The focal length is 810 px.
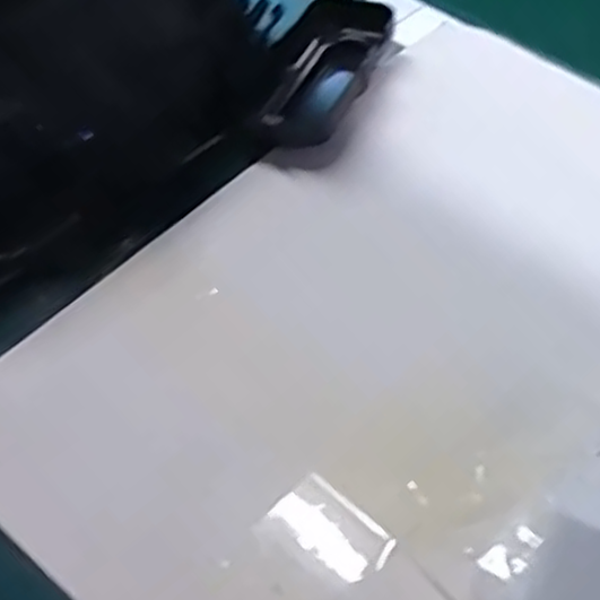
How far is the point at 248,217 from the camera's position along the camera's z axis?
0.394 metres

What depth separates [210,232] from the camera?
0.391 m

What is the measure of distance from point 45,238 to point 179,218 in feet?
0.193

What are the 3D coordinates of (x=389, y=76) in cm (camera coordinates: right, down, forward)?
(5.0, -12.3, 44.1)

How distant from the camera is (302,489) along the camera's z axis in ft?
0.993

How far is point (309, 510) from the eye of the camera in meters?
0.298

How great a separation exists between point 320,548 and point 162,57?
0.761 ft

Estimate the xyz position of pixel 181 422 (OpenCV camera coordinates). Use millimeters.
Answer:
(-47, 50, 340)

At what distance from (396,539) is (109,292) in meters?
0.169

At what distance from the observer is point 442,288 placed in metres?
0.372

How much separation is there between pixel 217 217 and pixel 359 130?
88 millimetres

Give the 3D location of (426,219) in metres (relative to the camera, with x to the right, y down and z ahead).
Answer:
(0.062, -0.039, 0.389)

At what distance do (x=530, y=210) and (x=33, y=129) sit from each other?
0.761ft

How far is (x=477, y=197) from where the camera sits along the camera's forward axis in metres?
0.392

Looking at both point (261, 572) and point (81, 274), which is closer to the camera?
point (261, 572)

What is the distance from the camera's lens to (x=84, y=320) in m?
0.365

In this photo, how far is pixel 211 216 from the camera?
39.6cm

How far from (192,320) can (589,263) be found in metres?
0.184

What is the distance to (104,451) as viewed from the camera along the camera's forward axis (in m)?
0.336

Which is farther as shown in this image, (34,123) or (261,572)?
(34,123)

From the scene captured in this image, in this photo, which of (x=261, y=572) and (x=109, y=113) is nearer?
(x=261, y=572)
